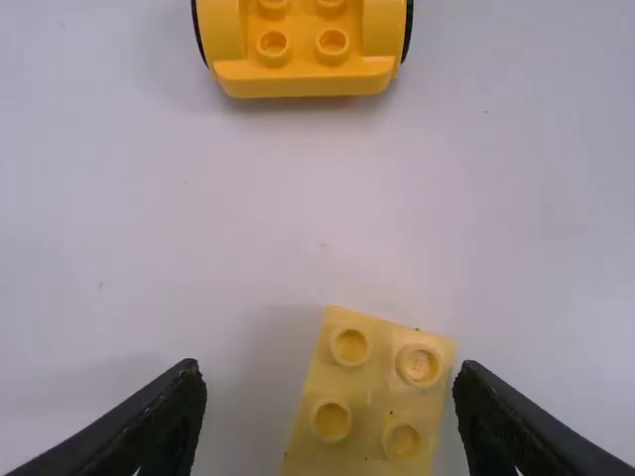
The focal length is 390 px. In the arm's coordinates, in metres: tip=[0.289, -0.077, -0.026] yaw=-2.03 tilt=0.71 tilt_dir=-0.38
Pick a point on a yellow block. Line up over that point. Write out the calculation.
Yellow block: pixel (375, 387)
Where the gripper would land: (327, 382)
Gap right in the image ≈ 0.012 m
Gap up in the image ≈ -0.001 m
Image right, in the arm's axes = (cos(yaw), sin(yaw)) = (cos(-2.03), sin(-2.03)) = (-0.443, -0.896)
Image up, in the arm's axes = (-sin(yaw), cos(yaw)) = (0.896, -0.443)
Move = gap right × image right + gap up × image up = 0.012 × (-0.443, -0.896) + (-0.001) × (0.896, -0.443) = (-0.006, -0.010) m
Goal = tip + move = (0.289, -0.077) + (-0.006, -0.010) = (0.283, -0.087) m
Length of the move = √((-0.006)² + (-0.010)²) = 0.012 m
Already lined up (within 0.02 m)? 0.012 < 0.02, so yes
